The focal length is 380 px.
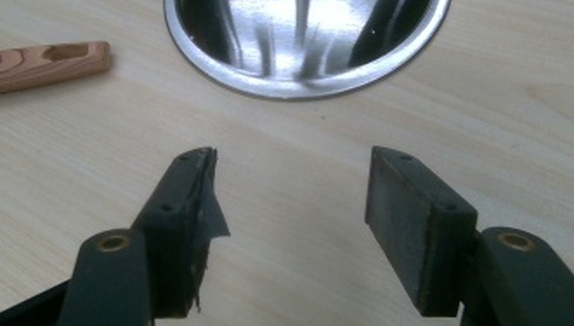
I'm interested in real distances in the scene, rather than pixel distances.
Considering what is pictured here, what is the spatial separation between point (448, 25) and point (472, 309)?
0.146m

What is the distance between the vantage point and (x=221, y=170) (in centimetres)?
16.3

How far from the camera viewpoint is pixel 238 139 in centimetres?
16.8

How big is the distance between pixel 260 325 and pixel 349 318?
0.032 meters

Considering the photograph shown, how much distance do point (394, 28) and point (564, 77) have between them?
0.072m

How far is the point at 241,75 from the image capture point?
176mm

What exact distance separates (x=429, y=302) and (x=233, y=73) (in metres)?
0.133

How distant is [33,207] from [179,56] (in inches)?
3.95

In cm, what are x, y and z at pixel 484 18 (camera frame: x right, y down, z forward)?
(9.1, -6.7, 17.9)

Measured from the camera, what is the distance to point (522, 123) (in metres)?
0.158

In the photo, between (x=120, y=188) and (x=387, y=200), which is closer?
(x=387, y=200)

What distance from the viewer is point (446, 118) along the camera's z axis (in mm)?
162

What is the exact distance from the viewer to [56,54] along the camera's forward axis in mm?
180

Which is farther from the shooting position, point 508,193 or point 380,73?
point 380,73

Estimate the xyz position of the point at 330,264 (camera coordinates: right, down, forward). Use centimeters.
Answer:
(1.6, 3.8, 14.5)

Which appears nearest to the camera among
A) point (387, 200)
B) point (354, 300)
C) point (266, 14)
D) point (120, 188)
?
point (387, 200)

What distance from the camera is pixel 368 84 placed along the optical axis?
16.9 centimetres

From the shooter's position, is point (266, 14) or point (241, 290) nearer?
point (241, 290)

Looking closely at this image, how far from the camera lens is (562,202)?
0.145 m

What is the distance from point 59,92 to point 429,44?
18.6 centimetres

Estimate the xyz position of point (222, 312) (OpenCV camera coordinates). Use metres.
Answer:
(-0.024, 0.056, 0.142)

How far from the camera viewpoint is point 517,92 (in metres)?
0.163

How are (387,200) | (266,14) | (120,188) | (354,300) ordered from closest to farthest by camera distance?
(387,200) → (354,300) → (120,188) → (266,14)
